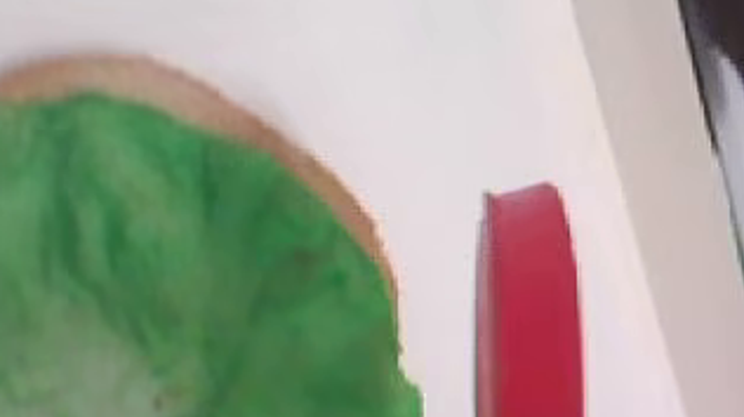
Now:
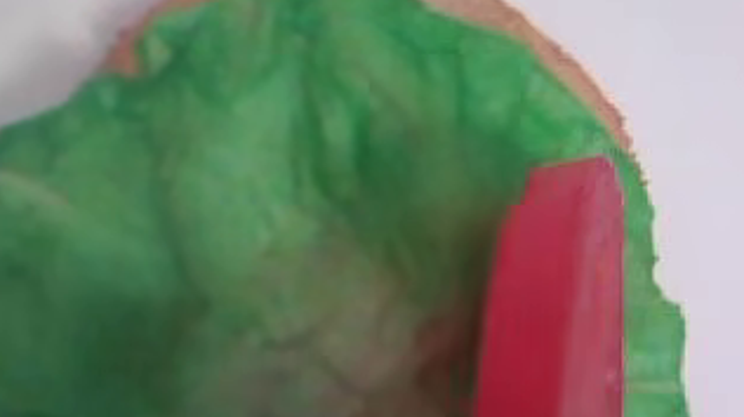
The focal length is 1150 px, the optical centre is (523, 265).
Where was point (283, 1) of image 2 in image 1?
[39, 113]
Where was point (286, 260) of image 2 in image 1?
[34, 330]
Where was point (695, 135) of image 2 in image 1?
[472, 245]
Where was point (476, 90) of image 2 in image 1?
[227, 197]
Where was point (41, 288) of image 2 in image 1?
out of view
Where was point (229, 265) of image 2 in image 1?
out of view
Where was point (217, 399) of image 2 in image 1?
out of view
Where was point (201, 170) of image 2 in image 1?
out of view
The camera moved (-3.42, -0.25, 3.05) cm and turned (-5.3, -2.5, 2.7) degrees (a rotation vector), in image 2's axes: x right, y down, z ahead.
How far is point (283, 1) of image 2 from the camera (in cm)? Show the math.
Match in image 1: (39, 113)
Lens distortion: small
Corrected for the turn = (39, 113) rotated by (5.3, 2.5, -2.7) degrees = (81, 29)
Parallax in x = 81 - 283 = -202 px
Pixels from centre = 81 - 523 = -442 px
Depth = (focal length * move right - pixels from centre * move ahead) / parallax = (1150 * (-3.42) - (-442) * 3.05) / (-202) = (-3933 - (-1348.1)) / (-202) = -2584.9 / (-202) = 12.8 cm
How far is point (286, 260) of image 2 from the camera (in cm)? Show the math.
Match in image 1: (34, 330)
Lens distortion: small
Corrected for the turn = (34, 330) rotated by (5.3, 2.5, -2.7) degrees = (94, 245)
Parallax in x = 94 - 286 = -192 px
Pixels from centre = 94 - 523 = -429 px
Depth = (focal length * move right - pixels from centre * move ahead) / parallax = (1150 * (-3.42) - (-429) * 3.05) / (-192) = (-3933 - (-1308.45)) / (-192) = -2624.55 / (-192) = 13.7 cm
